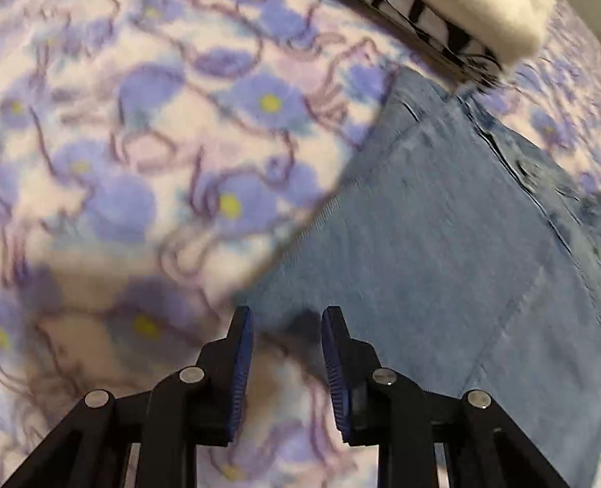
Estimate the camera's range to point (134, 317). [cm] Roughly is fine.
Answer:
13 centimetres
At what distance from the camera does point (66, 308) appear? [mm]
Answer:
116 millimetres
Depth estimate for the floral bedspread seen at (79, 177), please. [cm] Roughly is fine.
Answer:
13 centimetres
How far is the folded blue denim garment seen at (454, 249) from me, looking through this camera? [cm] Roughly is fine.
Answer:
18 centimetres
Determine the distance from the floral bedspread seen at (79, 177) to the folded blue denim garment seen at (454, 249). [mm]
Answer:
216 millimetres
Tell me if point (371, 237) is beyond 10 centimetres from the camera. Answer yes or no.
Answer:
Yes
